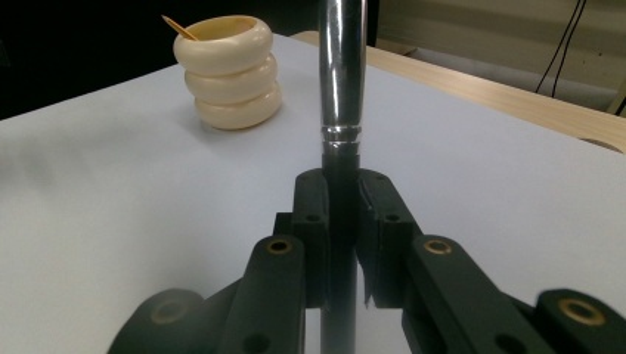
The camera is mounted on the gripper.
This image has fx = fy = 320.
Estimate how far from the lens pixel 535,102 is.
approx. 384 mm
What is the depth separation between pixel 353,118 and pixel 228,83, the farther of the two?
approx. 237 mm
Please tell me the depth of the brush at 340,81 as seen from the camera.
approx. 82 mm
